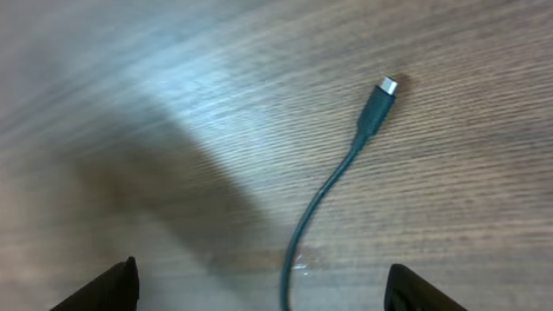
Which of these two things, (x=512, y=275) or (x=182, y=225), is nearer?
(x=512, y=275)

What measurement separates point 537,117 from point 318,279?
0.14 m

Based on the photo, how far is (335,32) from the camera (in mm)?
200

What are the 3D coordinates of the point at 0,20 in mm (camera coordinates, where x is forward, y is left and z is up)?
(298, 226, 111)

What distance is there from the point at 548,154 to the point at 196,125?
0.616ft

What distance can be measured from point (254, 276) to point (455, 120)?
0.498 ft

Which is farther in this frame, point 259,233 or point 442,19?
point 259,233

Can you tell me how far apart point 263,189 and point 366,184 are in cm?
6.2

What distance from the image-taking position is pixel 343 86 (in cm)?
20.4

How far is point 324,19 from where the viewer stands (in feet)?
0.66

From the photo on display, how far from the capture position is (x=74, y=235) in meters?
0.31

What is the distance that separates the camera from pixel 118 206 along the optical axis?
0.935 feet

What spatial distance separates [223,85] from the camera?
0.23 meters

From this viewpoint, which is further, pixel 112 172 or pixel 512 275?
pixel 112 172

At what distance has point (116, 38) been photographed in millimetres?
256

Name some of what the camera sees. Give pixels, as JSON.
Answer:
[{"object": "cable", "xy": [287, 275]}]

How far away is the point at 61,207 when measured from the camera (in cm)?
31.1

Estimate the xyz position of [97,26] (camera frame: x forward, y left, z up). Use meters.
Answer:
(0.260, 0.126, 0.091)
